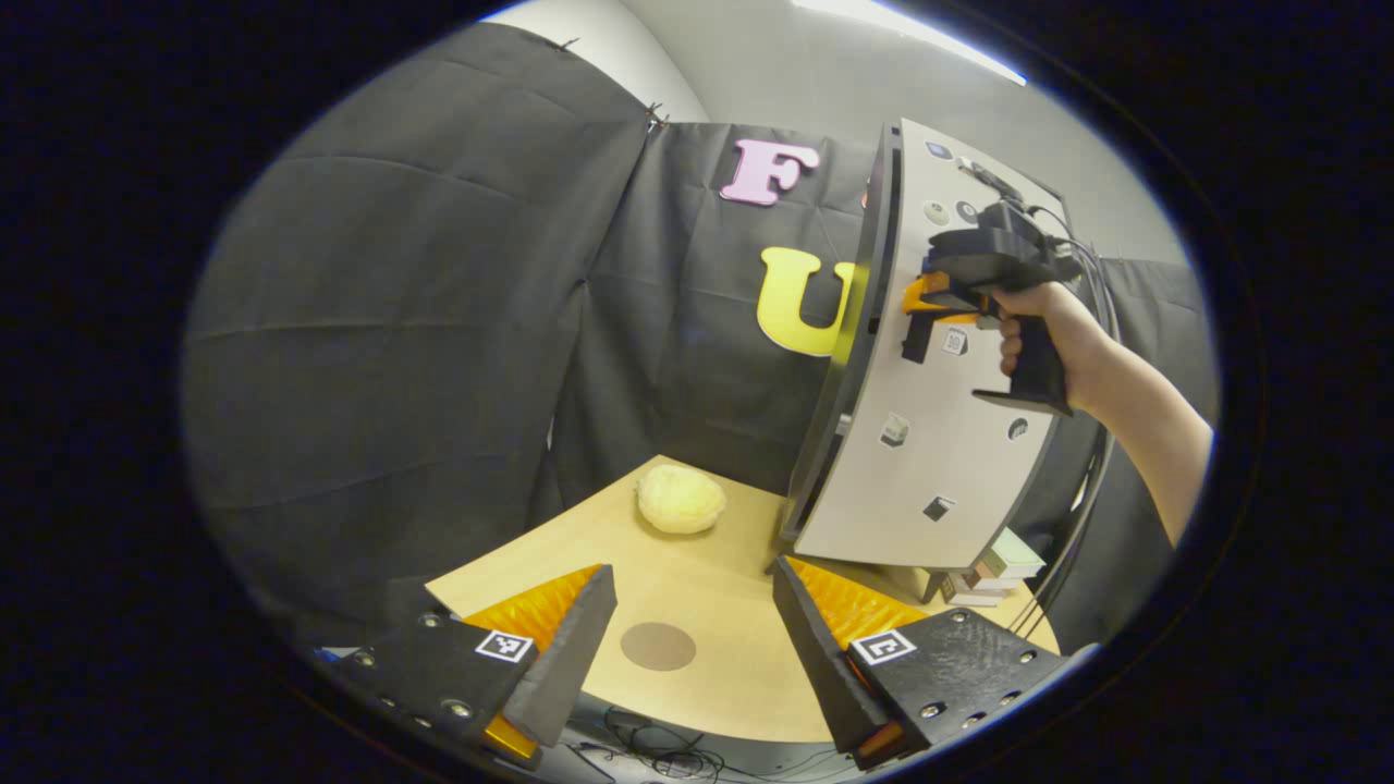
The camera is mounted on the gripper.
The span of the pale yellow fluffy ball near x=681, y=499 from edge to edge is 18.9 centimeters.
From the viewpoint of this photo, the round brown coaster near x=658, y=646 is 37.5 centimeters away.
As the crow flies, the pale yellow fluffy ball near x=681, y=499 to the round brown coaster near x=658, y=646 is 33.7 centimeters.
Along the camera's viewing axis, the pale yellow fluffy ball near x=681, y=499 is 66.2 centimeters out.
